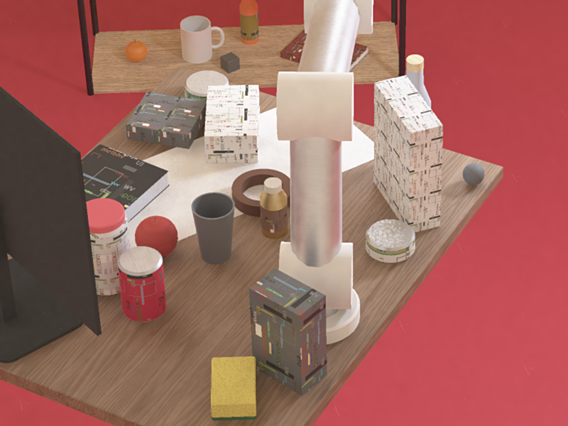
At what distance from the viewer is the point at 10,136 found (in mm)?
2911

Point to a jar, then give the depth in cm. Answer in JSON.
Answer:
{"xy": [107, 242], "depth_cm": 318.0}

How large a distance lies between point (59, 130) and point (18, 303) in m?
1.972

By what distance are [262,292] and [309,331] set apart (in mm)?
94

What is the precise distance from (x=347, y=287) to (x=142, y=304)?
34.8 cm

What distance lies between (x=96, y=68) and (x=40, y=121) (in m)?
2.589

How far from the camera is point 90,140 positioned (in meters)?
5.129

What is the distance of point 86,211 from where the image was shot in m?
2.816

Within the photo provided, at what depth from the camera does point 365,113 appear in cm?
519.1

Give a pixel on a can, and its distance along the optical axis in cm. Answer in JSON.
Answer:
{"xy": [142, 284], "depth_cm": 314.7}

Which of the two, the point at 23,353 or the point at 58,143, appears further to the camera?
the point at 23,353

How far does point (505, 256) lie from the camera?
4712 millimetres

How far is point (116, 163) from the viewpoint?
3.490 m

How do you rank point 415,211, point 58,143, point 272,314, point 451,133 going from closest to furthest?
point 58,143, point 272,314, point 415,211, point 451,133

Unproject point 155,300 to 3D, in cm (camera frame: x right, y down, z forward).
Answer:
(-21.2, 14.5, 318.0)

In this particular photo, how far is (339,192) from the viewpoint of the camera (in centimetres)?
306.8

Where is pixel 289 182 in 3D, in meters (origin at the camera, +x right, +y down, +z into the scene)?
(0.010, -0.055, 3.449)

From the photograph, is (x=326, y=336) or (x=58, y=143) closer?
(x=58, y=143)

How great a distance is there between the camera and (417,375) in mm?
4394
